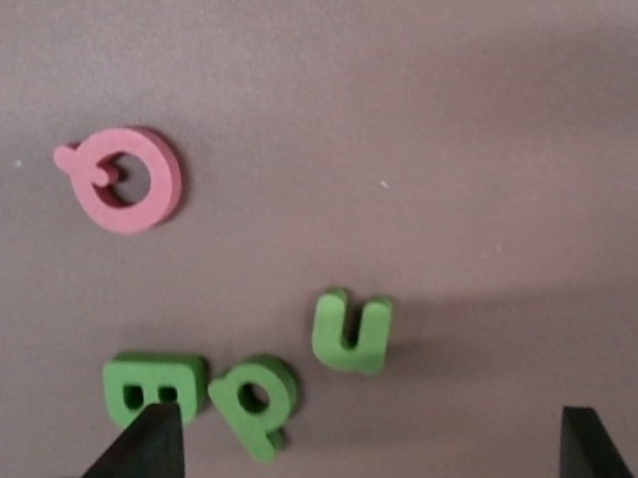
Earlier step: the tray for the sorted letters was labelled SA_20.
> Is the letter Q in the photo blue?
No, it's pink.
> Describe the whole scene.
Several colourful toy letters lie spread out on a plain brownish surface. One is pink and the others are green. Dark gripper fingers show at the bottom edge of the view.
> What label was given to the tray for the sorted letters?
The tray was labelled SA_20.
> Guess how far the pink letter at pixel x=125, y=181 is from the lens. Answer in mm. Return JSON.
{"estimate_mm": 219}
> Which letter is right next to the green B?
The green letter with one round hole, like a P or R.
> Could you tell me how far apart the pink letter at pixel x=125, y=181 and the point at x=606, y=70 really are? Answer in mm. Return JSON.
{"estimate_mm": 153}
